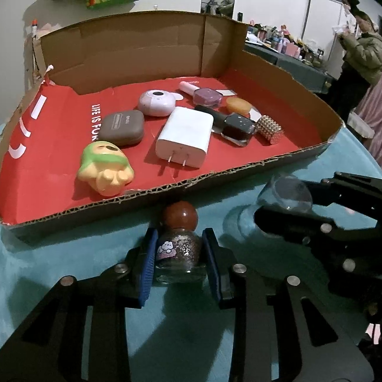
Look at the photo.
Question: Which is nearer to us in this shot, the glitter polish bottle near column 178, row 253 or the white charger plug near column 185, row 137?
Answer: The glitter polish bottle.

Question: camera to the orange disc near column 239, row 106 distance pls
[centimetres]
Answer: 22.4 centimetres.

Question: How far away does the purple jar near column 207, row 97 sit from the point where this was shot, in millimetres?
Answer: 227 millimetres.

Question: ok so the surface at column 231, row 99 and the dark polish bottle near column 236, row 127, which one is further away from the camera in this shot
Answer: The surface at column 231, row 99.

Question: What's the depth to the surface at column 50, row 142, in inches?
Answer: 5.8 inches.

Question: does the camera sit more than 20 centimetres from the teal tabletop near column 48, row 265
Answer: No.

